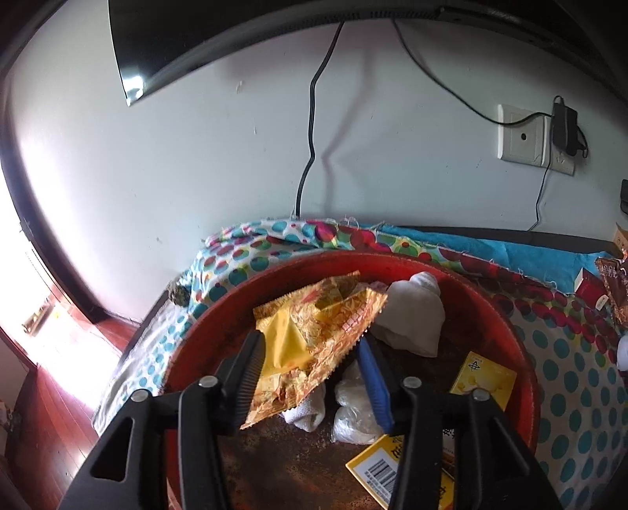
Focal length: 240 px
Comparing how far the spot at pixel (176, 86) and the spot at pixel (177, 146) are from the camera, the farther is the spot at pixel (177, 146).
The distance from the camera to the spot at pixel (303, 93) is 26 centimeters.
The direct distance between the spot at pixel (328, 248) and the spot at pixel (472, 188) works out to 24 centimeters.
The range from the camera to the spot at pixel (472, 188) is 29 centimeters.
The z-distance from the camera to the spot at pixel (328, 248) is 33 centimeters.
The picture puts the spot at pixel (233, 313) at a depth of 26 centimeters.
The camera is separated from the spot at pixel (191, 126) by 32 centimeters.
